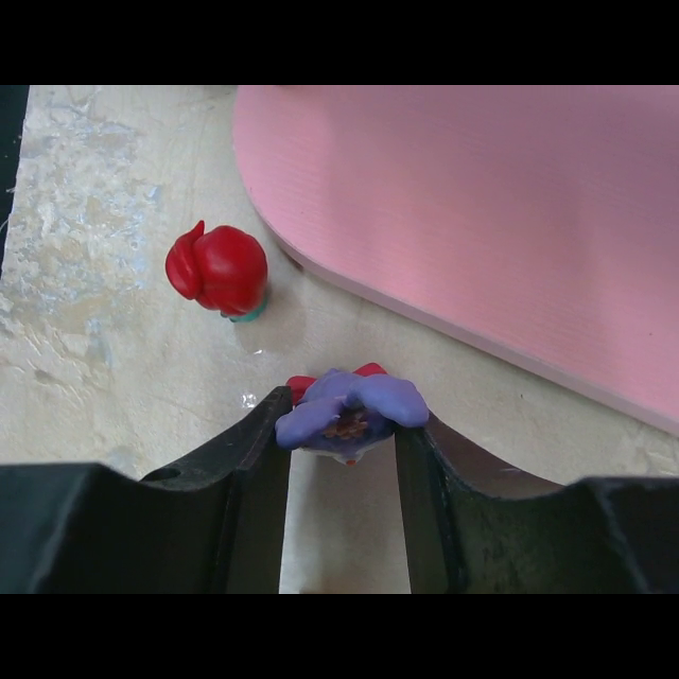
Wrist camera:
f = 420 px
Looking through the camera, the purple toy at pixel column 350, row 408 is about 11.8 centimeters away.
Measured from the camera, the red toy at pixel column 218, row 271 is 15.4 centimeters away.
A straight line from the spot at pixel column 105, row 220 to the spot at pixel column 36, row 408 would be 10.0 centimeters long.
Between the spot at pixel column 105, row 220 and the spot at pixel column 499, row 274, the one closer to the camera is the spot at pixel column 499, row 274.
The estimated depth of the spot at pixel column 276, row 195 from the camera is 18.1 centimeters.
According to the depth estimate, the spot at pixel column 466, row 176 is 17.9 centimeters from the camera.
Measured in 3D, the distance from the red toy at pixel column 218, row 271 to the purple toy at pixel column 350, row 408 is 7.5 centimeters.
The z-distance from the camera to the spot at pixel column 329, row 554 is 17.0 centimeters.
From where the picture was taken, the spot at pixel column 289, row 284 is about 20.1 centimeters away.
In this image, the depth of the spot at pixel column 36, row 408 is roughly 19.3 centimeters.
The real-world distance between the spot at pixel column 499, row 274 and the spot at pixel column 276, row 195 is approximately 10.0 centimeters.
